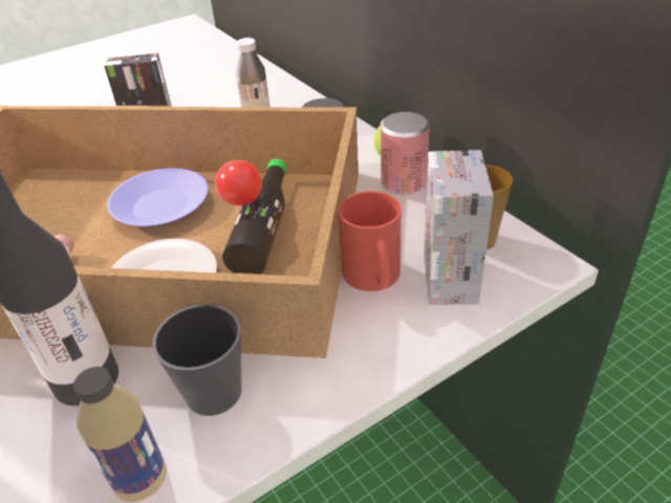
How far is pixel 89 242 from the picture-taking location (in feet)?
3.029

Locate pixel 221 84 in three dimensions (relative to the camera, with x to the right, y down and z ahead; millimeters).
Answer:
(-245, -360, 1326)

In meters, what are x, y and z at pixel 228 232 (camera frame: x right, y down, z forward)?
(-0.161, -0.029, 0.924)

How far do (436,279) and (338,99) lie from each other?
68.8cm

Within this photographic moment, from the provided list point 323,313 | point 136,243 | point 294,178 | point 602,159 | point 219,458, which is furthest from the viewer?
point 294,178

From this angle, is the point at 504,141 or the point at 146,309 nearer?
the point at 146,309

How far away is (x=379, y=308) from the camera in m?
0.789

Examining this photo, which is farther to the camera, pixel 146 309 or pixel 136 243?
pixel 136 243

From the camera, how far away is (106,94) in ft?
4.326

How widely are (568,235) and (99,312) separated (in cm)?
66.5

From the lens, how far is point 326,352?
731 millimetres

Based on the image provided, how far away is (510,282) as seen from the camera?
0.812 metres

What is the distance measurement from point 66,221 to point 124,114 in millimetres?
195

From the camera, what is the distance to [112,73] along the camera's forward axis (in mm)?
1021

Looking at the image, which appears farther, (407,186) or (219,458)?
(407,186)

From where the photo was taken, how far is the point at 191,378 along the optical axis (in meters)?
0.618

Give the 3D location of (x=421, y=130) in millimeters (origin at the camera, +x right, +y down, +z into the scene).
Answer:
(128, -179, 911)

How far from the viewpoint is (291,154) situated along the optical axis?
101.0cm

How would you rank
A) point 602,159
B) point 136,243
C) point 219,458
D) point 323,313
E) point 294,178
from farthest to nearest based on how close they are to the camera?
point 294,178, point 136,243, point 602,159, point 323,313, point 219,458

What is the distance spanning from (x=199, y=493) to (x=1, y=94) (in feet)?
3.659

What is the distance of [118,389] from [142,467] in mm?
89

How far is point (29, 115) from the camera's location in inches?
40.36

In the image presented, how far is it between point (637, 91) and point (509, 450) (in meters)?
0.855
